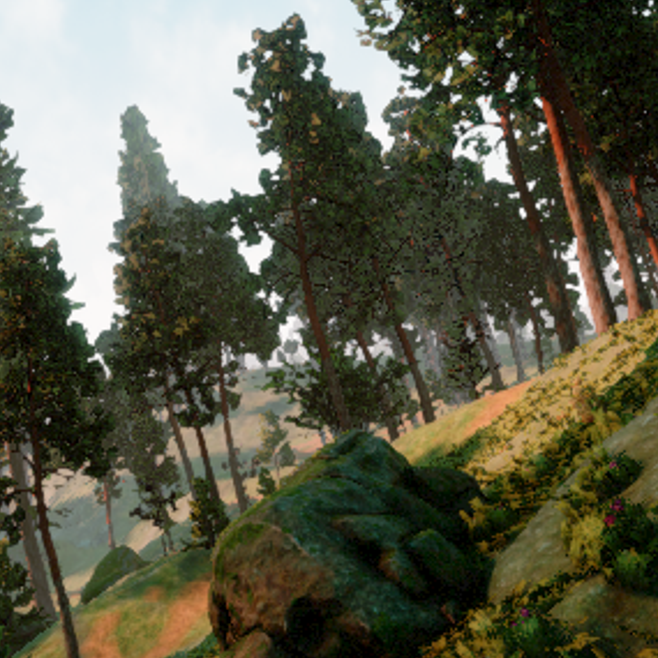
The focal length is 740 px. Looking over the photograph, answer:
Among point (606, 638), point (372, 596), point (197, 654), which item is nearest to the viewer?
point (606, 638)

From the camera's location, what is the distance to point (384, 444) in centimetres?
1280

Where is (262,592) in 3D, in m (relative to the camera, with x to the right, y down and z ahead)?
(-0.82, 2.99, 8.58)

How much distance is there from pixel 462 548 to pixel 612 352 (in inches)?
837

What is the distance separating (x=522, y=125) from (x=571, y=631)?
7118 centimetres

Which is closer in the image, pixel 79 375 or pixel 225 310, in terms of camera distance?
pixel 79 375

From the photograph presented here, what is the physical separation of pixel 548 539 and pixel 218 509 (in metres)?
41.2

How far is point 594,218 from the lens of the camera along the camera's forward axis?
156ft

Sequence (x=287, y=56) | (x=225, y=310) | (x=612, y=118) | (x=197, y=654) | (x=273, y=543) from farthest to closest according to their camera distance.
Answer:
(x=225, y=310), (x=287, y=56), (x=612, y=118), (x=197, y=654), (x=273, y=543)

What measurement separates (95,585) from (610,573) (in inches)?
2301

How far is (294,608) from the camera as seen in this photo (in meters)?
8.33

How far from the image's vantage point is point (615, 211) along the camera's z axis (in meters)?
34.3

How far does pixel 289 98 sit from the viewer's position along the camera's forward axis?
56748 mm

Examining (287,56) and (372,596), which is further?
(287,56)

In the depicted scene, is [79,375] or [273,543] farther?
[79,375]

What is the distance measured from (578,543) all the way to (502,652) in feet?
3.79

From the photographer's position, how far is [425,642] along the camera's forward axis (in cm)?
799

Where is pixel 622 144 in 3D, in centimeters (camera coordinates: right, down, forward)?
(1685, -1101, 4569)

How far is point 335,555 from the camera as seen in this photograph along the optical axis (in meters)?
8.56

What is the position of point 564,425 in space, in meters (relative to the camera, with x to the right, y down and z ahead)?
(8.01, 3.31, 27.46)

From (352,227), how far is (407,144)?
2340 cm

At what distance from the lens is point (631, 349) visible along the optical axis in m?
28.2

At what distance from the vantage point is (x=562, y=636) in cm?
627
